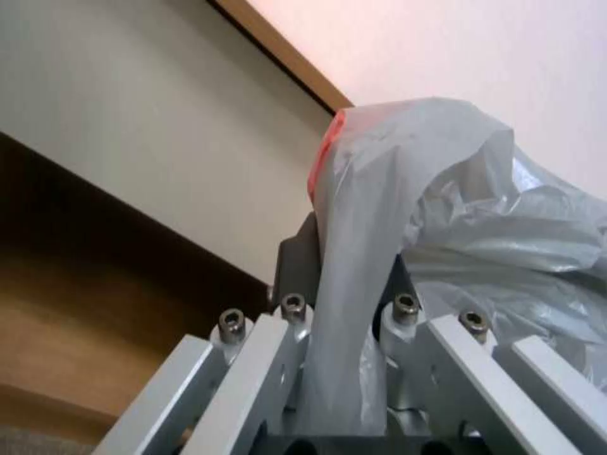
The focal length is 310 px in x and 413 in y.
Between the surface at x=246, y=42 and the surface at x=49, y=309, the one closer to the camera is the surface at x=246, y=42.
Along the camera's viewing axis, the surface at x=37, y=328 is 37.1 cm out.
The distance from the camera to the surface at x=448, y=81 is 61.8 cm.
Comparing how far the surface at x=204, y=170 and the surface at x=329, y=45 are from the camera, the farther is the surface at x=329, y=45.
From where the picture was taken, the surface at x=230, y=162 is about 26.5 cm away.
